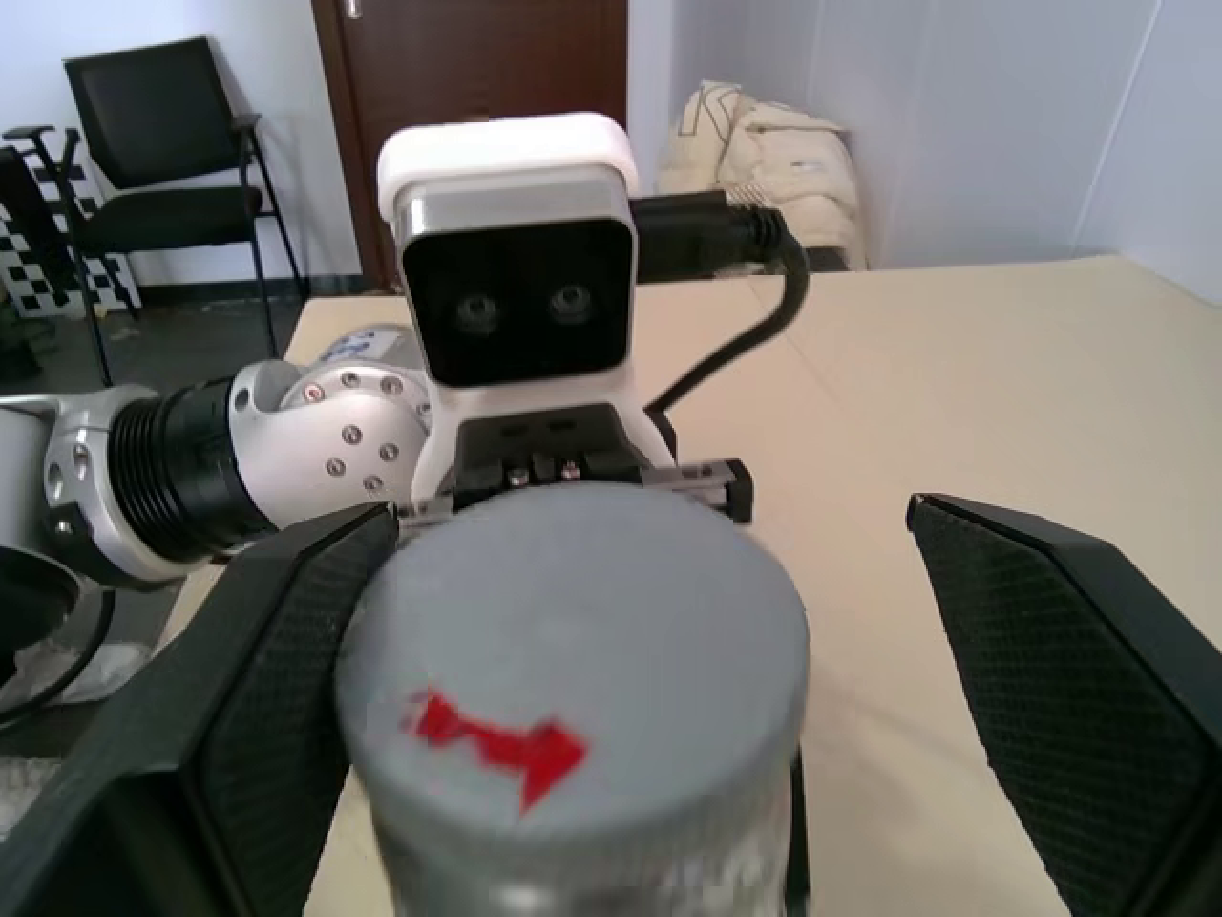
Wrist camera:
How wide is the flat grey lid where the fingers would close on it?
46 mm
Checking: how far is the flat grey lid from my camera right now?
71 mm
